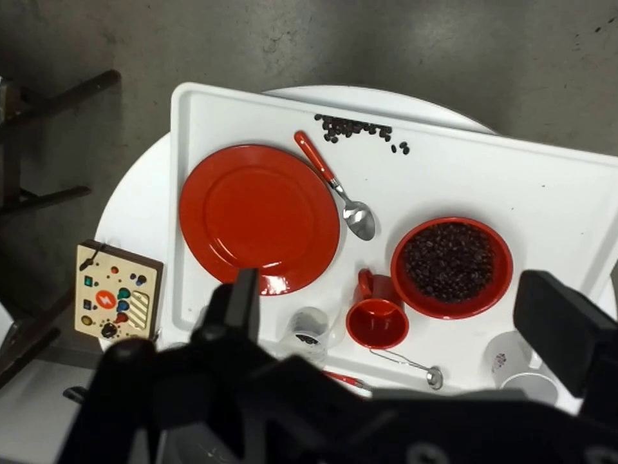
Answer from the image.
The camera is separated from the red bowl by 70 centimeters.
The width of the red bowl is 16 centimeters.
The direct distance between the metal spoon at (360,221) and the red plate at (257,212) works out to 16 centimeters.
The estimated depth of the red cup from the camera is 72 centimeters.
